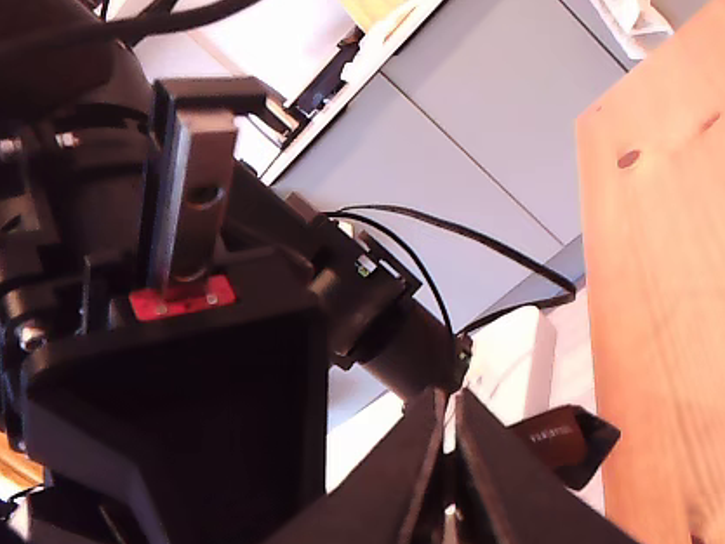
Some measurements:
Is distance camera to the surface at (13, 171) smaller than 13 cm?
No.
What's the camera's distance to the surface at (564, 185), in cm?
Close to 216.3 cm.
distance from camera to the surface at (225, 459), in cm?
Close to 16.1 cm.
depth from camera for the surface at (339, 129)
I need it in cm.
Approximately 222.8 cm.
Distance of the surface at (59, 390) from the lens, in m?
I'd say 0.147 m.
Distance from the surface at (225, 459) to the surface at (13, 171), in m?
Roughly 0.093 m.
